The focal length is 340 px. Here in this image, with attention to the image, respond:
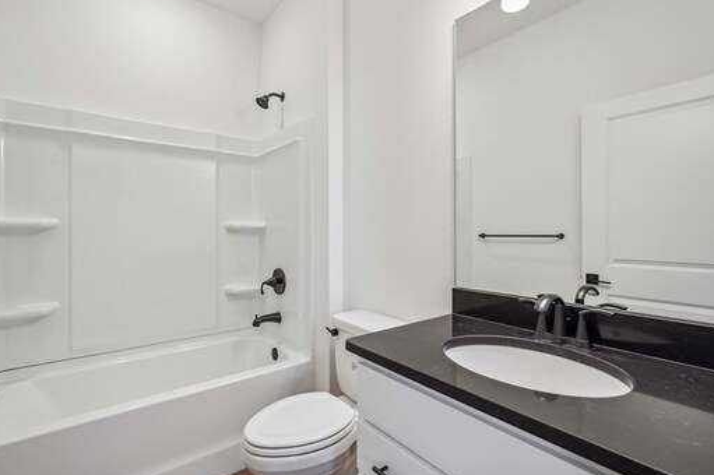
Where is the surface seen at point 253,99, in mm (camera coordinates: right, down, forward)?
(-794, -1047, 2528)

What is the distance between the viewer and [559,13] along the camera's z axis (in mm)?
1082

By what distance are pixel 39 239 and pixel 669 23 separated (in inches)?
105

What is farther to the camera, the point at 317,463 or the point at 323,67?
the point at 323,67

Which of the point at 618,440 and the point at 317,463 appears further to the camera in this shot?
the point at 317,463

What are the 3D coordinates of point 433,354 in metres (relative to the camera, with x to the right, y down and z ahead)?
(0.19, 0.30, 0.90)

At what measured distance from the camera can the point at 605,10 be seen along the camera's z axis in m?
0.98

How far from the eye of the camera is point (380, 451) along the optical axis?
2.91ft

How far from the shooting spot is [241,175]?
2.47m

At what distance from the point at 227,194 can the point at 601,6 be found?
218 centimetres

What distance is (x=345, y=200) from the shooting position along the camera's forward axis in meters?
1.91

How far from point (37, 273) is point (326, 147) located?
1679 mm

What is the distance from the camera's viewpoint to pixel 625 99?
3.11 feet

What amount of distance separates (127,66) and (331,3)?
1296mm

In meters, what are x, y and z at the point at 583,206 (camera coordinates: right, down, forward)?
(0.66, -0.09, 1.04)

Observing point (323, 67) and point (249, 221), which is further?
point (249, 221)

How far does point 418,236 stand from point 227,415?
1.27m

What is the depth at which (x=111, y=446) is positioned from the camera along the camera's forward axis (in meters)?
1.36

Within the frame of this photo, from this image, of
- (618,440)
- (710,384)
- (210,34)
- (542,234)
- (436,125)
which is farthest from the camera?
(210,34)

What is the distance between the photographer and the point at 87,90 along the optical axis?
187cm

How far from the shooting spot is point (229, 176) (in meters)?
2.41

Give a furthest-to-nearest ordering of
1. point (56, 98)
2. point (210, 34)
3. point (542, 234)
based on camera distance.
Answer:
1. point (210, 34)
2. point (56, 98)
3. point (542, 234)

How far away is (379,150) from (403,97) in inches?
10.6
